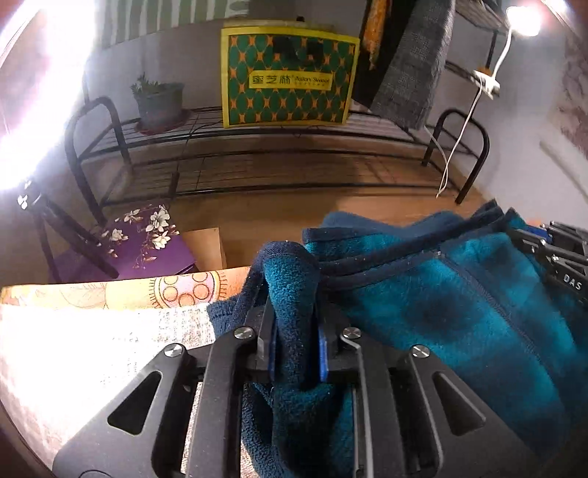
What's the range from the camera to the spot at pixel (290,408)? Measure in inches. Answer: about 3 inches
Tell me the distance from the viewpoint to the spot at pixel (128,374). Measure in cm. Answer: about 10 centimetres
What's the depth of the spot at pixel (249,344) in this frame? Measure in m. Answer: about 0.07 metres
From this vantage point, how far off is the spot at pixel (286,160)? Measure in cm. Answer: about 89 centimetres
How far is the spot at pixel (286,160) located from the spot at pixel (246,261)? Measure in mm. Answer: about 489 millimetres
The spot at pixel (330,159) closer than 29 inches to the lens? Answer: no
